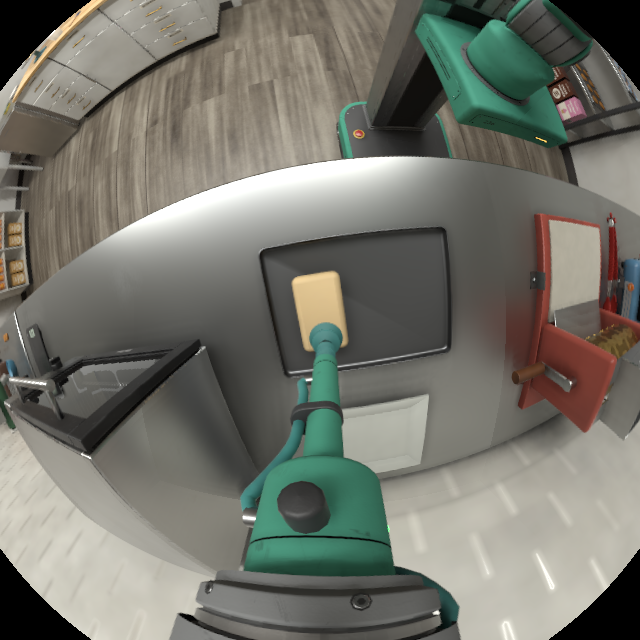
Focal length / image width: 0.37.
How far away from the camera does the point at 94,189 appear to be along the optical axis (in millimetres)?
1020

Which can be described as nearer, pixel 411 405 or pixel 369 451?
pixel 411 405

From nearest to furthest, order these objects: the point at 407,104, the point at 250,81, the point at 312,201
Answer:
the point at 312,201 < the point at 407,104 < the point at 250,81

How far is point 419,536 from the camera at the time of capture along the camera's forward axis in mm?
273

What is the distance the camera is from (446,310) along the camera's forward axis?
320 mm

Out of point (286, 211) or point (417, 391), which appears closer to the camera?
point (286, 211)

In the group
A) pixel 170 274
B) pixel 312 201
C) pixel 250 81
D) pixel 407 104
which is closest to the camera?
pixel 312 201

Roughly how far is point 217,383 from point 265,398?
8.3 centimetres

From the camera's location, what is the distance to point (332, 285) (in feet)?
0.931

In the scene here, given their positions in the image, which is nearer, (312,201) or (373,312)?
(312,201)

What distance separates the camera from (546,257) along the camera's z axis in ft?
0.884

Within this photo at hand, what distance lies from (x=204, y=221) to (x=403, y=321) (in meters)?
0.323

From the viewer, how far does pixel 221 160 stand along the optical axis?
40.39 inches

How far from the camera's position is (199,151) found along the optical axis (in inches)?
39.48

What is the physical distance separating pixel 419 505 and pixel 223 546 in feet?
1.195

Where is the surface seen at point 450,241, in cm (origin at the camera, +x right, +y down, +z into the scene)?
(18.9, -11.4, 29.4)

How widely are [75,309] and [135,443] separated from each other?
1.499 ft

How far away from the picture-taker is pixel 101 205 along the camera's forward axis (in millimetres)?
1063

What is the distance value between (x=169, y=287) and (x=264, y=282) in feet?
0.547

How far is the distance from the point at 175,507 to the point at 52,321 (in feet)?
2.111

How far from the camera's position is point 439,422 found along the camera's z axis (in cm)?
38.3

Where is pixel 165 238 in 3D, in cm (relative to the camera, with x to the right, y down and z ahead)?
(-24.1, -12.7, 30.0)

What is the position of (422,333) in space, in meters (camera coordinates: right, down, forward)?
(0.153, 0.020, 0.332)
